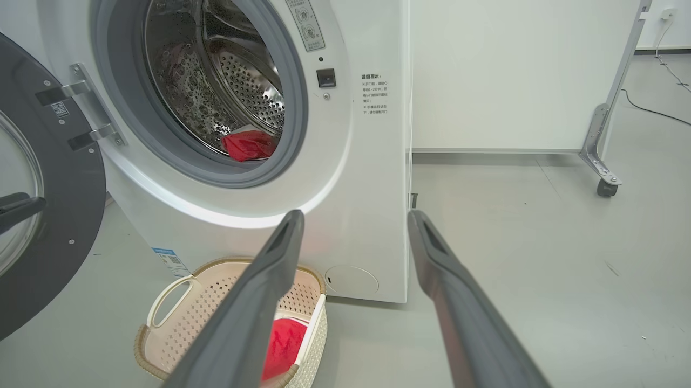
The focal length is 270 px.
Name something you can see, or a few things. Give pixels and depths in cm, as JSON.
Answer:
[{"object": "door", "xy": [49, 215], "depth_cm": 33.0}, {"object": "white panel", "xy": [513, 76], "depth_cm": 71.8}]

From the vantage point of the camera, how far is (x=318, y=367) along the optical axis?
443 millimetres

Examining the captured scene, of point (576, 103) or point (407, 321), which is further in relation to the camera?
point (576, 103)

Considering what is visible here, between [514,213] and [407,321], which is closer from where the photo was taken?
[407,321]

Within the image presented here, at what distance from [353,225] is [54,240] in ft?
1.343

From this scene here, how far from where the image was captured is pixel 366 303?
52.8 centimetres

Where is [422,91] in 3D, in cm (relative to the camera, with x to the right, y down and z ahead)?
(23.2, -30.4, 79.5)

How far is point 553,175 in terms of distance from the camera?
32.02 inches

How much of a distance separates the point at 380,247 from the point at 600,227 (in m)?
0.598

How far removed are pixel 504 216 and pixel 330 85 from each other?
61.6 centimetres

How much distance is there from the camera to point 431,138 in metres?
0.882

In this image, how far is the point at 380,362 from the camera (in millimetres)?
437

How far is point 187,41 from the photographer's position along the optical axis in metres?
0.569

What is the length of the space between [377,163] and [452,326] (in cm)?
27.5

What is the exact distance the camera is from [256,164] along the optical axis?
431 millimetres

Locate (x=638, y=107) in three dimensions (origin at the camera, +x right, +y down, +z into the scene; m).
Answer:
(1.345, -0.390, 1.144)

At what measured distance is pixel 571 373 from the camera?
389 millimetres

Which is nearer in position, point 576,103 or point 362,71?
point 362,71
